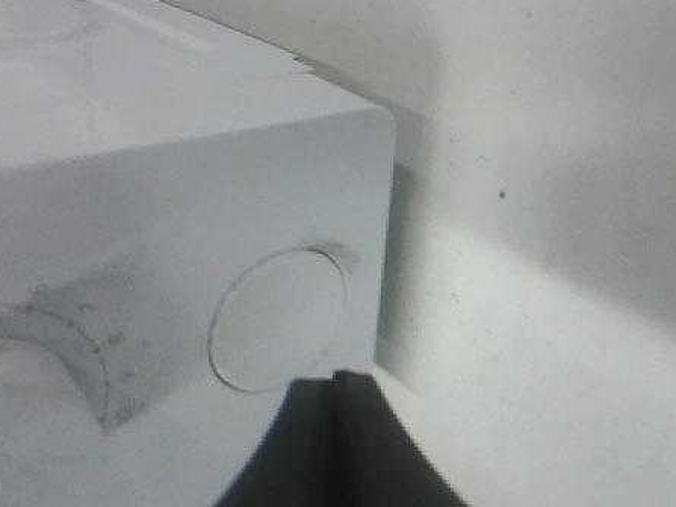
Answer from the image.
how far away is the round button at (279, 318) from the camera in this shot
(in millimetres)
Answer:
162mm
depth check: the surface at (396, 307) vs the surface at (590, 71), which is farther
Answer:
The surface at (396, 307)
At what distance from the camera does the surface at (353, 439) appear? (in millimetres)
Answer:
95mm
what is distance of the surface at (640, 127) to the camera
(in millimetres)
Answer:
135mm
